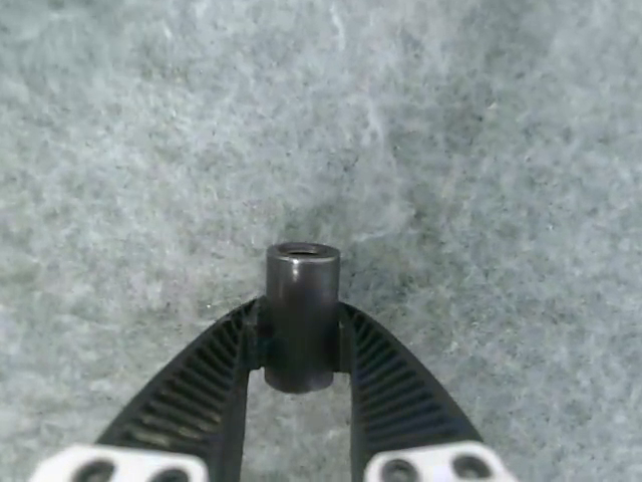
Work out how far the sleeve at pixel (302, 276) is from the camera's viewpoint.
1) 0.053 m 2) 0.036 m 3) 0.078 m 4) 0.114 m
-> 4
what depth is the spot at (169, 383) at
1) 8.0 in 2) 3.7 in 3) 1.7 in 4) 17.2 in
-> 2
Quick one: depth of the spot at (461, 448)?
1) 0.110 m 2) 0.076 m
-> 2
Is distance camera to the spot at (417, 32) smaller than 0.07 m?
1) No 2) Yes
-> 1
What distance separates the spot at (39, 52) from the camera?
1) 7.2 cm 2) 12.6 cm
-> 2
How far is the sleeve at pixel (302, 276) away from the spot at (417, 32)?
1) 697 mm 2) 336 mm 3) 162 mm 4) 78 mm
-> 4
